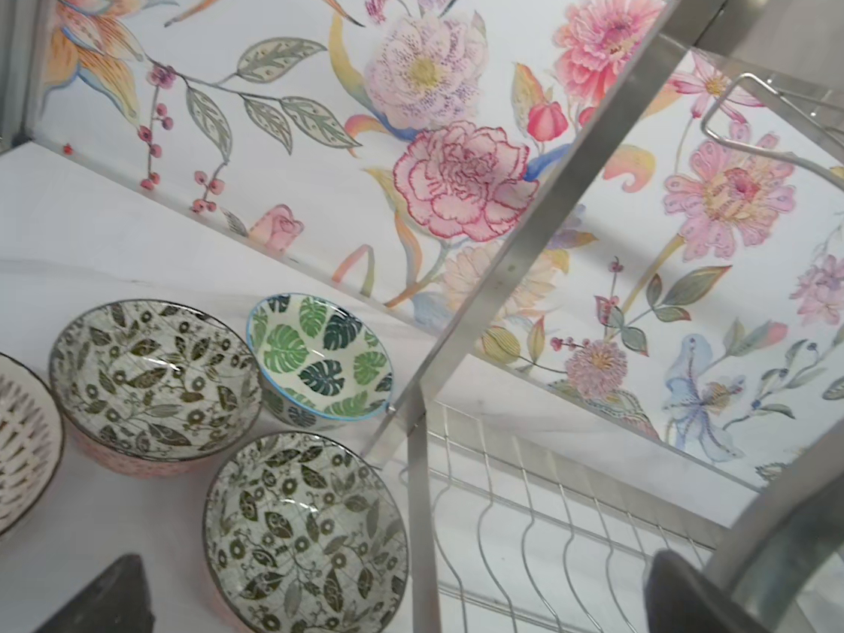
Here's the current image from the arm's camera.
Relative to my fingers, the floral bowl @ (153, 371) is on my left.
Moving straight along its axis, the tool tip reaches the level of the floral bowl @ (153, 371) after 22.2 centimeters.
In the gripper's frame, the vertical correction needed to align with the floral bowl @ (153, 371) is 10.9 centimeters down.
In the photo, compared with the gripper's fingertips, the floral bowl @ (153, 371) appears higher.
